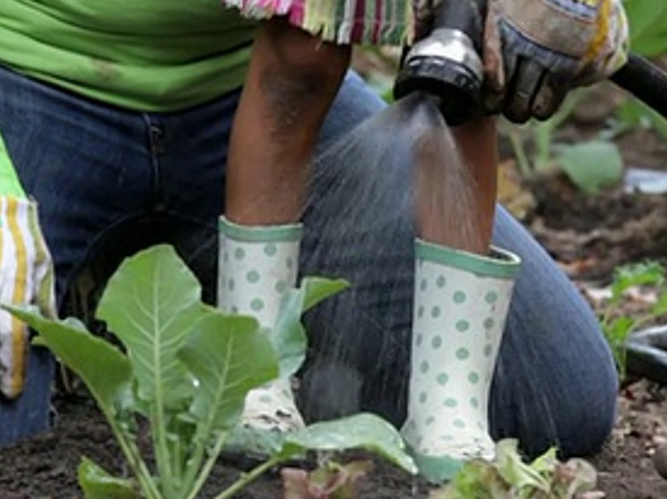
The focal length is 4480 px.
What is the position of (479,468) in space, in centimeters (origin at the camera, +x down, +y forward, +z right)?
(22, 442, 14)

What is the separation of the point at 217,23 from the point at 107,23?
149mm

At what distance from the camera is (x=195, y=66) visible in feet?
17.7

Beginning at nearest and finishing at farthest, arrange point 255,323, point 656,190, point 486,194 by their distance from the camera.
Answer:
point 255,323 → point 486,194 → point 656,190

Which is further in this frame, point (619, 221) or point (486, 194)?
point (619, 221)

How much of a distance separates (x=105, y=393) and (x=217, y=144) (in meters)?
1.25

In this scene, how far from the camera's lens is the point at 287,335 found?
4263mm

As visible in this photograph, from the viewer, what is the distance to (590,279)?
303 inches

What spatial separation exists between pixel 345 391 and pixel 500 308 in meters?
0.77

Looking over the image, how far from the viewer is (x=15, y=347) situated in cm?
474

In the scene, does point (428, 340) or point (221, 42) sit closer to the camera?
point (428, 340)

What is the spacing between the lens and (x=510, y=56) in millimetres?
4258

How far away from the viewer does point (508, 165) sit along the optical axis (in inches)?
346

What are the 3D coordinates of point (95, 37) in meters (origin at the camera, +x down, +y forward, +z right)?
(-0.25, 5.31, -0.28)

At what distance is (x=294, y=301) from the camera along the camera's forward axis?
167 inches

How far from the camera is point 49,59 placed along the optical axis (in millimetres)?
5271

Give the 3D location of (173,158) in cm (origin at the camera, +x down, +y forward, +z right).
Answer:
(-11, 542, -19)

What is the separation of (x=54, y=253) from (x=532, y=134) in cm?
431

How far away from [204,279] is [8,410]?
0.76m

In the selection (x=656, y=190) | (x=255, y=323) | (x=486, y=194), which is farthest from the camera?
(x=656, y=190)

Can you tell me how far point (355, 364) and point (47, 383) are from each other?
22.7 inches

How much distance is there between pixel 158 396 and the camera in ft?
13.7

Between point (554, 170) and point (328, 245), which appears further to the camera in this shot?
point (554, 170)
